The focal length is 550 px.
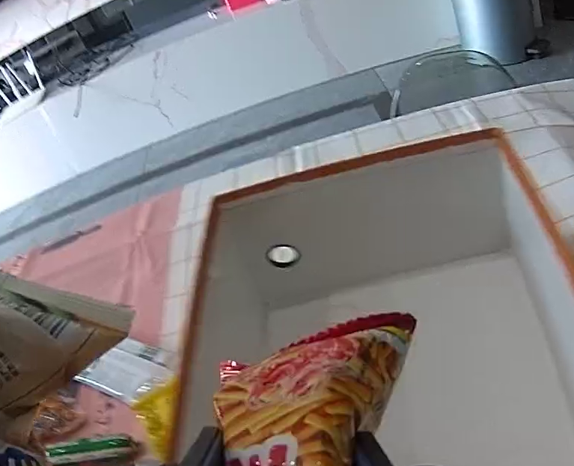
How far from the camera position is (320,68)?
1.868 m

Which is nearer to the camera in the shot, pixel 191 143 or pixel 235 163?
pixel 235 163

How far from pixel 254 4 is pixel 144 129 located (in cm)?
58.5

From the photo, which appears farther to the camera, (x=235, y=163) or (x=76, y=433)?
(x=235, y=163)

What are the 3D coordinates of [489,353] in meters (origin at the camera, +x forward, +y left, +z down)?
(0.381, -0.146, 0.084)

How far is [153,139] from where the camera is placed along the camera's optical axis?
6.437 ft

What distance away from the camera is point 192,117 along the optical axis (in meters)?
1.929

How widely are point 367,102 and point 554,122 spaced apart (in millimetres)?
1139

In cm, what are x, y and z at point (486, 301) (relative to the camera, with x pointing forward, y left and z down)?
(41.7, -15.5, 5.1)

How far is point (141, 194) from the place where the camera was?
5.580ft

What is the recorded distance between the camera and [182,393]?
288mm

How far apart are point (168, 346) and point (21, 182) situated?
1773mm

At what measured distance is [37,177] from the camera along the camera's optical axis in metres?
1.983

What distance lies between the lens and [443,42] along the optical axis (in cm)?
182.4

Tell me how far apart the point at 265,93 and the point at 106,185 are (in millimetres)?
623

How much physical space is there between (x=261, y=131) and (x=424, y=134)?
3.829 feet

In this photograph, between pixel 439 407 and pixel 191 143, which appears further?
pixel 191 143

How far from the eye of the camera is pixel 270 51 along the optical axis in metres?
1.820

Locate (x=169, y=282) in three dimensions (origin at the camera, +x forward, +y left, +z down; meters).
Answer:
(0.571, 0.121, 0.050)

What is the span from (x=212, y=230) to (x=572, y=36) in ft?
5.836

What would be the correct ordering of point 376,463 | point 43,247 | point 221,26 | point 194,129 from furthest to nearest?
1. point 194,129
2. point 221,26
3. point 43,247
4. point 376,463

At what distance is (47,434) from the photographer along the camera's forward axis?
445mm

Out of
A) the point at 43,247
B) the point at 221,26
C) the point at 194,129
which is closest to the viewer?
the point at 43,247
